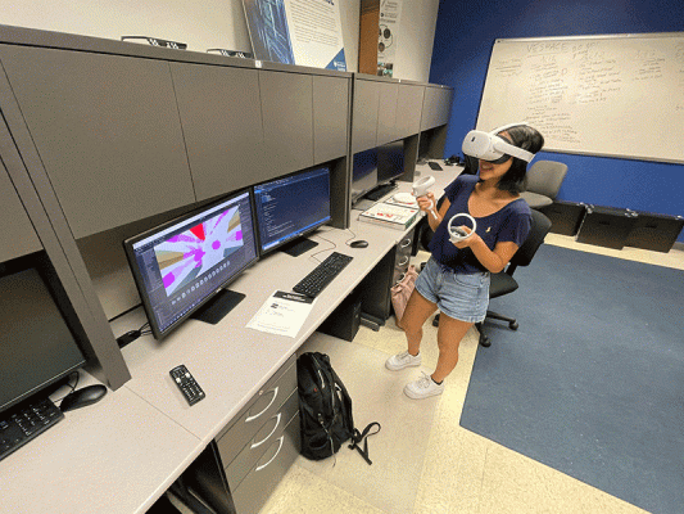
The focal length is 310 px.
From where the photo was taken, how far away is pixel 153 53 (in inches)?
31.4

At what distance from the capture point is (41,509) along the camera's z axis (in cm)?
67

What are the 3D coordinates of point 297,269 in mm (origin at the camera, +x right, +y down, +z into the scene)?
(-232, 63, 1594)

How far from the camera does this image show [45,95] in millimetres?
640

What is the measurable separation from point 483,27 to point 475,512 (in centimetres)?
492

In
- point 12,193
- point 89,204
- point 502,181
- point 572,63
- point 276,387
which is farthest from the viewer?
point 572,63

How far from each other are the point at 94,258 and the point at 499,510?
1.93 meters

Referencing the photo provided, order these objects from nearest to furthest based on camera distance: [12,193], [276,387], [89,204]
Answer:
[12,193] → [89,204] → [276,387]

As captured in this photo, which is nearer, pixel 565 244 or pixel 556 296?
pixel 556 296

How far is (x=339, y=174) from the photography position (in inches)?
77.2

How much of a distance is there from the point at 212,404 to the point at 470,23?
500 centimetres

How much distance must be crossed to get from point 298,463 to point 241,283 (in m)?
0.91

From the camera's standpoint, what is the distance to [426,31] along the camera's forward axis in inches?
151

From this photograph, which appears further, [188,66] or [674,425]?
[674,425]

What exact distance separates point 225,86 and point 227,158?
230 mm

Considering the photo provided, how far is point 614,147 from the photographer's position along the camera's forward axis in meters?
3.65

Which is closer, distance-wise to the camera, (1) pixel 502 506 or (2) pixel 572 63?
(1) pixel 502 506

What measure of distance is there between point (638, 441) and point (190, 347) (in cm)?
228

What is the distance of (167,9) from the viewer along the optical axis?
3.96 feet

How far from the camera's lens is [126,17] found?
1093mm

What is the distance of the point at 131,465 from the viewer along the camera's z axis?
2.48ft

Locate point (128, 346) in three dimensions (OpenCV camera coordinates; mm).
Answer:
(-761, 319, 1104)

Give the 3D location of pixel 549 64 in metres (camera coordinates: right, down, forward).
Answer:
(2.52, -2.32, 3.65)
